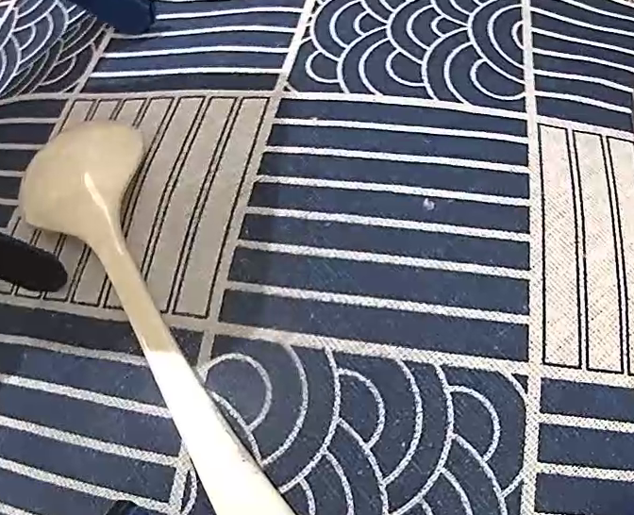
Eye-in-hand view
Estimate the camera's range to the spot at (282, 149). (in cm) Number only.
15.6
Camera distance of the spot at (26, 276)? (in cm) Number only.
13.1
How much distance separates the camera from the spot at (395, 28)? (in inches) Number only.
7.0
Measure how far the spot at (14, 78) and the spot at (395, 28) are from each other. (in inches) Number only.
5.6
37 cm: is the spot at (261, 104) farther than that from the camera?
No
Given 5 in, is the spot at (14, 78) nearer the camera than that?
No
